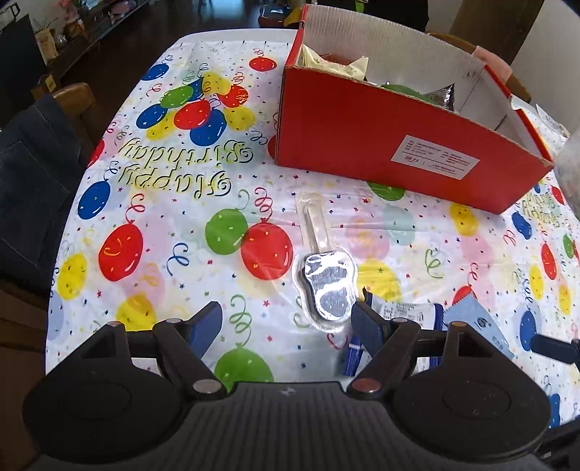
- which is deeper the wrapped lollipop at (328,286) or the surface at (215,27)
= surface at (215,27)
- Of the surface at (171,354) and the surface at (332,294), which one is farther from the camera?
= surface at (332,294)
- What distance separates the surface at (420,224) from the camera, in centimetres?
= 24.0
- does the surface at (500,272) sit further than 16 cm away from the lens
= Yep.
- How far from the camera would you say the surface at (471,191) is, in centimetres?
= 23.6
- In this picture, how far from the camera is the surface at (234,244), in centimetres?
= 21.5
